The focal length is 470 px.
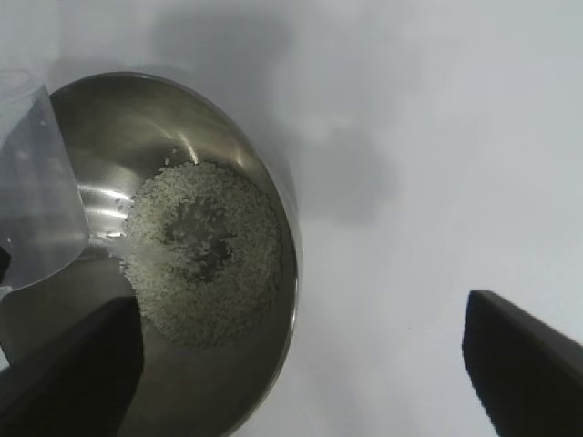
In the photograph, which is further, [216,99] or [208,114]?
[216,99]

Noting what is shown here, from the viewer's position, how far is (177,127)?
287 mm

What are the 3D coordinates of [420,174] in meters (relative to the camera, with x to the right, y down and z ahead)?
(0.075, -0.020, 0.280)

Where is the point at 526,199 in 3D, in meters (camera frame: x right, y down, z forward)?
(0.131, -0.005, 0.265)

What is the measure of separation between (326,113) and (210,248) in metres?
0.115

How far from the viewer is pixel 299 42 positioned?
30.1cm

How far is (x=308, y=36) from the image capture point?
29.9cm

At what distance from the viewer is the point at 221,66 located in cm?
31.5

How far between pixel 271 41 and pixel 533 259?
8.16 inches

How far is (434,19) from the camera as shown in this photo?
0.279 m

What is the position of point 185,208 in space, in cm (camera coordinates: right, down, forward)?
(-7.3, 0.0, 31.1)

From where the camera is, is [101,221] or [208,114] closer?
[208,114]

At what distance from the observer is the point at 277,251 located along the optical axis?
289 mm

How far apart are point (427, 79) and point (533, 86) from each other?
0.188 feet

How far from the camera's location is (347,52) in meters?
0.293

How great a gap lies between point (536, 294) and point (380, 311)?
8.7 centimetres

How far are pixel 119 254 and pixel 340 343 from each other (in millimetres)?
159

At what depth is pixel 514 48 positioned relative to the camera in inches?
10.53

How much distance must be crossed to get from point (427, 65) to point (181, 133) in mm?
156

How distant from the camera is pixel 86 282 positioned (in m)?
0.304
